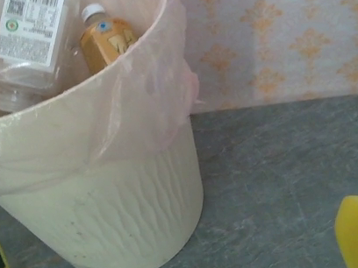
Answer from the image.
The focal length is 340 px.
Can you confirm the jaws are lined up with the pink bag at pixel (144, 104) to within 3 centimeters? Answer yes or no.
No.

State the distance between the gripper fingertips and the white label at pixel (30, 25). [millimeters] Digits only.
330

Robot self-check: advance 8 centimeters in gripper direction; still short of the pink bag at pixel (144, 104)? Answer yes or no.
Yes.

